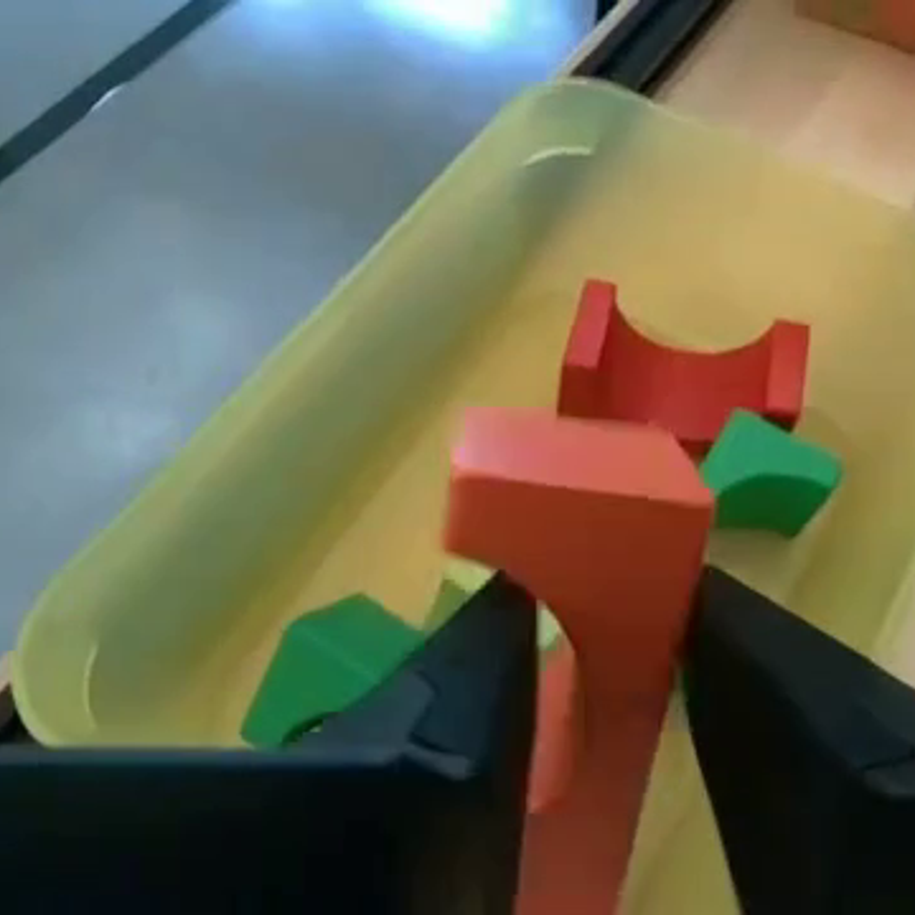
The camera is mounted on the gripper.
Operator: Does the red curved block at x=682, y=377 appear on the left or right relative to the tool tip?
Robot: My answer: right.
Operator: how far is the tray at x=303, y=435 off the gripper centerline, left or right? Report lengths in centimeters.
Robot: 5.6 cm to the left, roughly.
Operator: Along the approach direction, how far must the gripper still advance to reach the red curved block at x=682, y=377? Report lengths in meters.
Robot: Something like 0.119 m.
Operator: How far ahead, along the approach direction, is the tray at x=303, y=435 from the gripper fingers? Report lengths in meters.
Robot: About 0.073 m.
